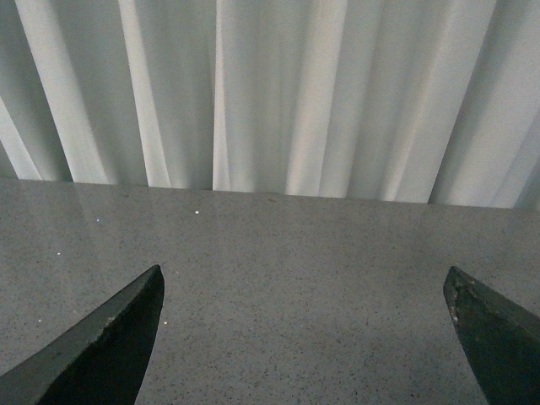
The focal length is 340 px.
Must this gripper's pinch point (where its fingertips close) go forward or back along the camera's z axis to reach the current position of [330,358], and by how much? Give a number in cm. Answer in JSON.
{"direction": "forward", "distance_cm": 27.5}

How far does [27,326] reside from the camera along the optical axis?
395 millimetres

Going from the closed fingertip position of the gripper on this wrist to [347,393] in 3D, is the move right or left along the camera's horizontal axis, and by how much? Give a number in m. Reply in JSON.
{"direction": "right", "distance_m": 0.071}

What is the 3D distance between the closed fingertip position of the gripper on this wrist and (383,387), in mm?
317

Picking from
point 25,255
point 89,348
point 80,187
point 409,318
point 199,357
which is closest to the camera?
point 89,348

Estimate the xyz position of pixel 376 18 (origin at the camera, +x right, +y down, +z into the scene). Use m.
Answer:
(0.161, -0.283, 0.500)

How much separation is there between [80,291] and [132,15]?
39.4 centimetres

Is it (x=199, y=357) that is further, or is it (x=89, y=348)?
(x=199, y=357)

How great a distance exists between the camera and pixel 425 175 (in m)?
0.644

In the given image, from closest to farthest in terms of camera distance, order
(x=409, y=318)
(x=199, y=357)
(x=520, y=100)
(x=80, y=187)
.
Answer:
(x=199, y=357) → (x=409, y=318) → (x=520, y=100) → (x=80, y=187)

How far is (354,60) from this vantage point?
0.533 meters

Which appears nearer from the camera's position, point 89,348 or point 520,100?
point 89,348

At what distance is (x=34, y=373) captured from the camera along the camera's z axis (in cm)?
6.0

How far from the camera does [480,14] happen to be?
484 millimetres

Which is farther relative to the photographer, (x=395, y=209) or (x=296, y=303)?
(x=395, y=209)

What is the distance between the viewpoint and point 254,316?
42.3cm

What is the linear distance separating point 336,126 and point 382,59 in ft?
0.422

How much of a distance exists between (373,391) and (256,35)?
1.662 feet

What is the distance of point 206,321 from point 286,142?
0.365 meters

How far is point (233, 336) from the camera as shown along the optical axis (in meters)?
0.397

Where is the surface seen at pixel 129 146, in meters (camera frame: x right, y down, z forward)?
(-0.277, -0.121, 0.664)

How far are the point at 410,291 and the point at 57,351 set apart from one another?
47.9 centimetres

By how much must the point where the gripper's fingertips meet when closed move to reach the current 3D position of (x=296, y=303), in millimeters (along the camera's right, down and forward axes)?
(27, 105, 342)

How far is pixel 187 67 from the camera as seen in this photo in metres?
0.571

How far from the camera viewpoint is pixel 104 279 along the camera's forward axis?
466 millimetres

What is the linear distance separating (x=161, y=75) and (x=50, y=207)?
0.324m

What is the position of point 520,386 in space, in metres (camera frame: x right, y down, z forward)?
(0.055, 0.039, 0.073)
